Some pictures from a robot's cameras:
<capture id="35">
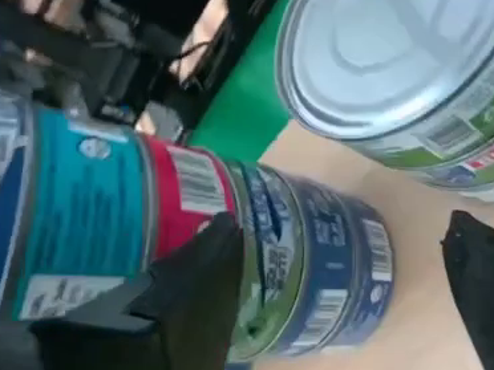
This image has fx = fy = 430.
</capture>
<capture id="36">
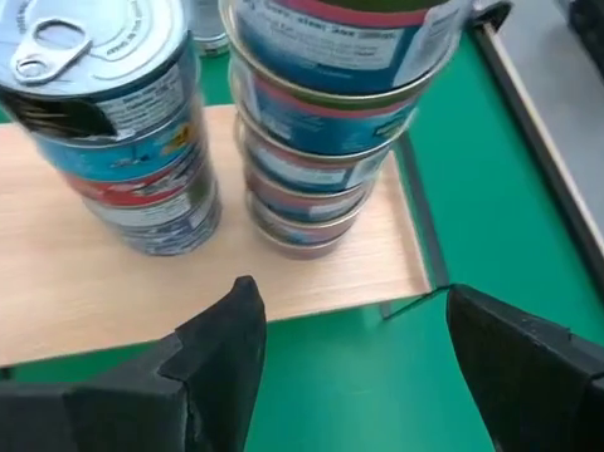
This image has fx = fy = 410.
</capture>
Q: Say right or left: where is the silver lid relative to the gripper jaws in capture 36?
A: left
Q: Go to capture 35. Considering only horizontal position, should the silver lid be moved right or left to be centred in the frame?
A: left
